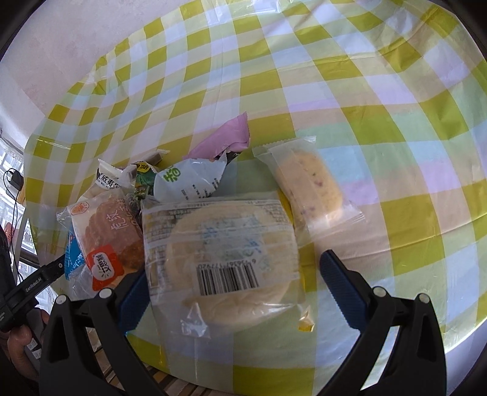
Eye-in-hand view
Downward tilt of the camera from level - 58 degrees
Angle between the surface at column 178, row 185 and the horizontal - 35 degrees
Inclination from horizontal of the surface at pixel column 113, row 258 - 58 degrees
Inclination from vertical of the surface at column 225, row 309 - 64 degrees
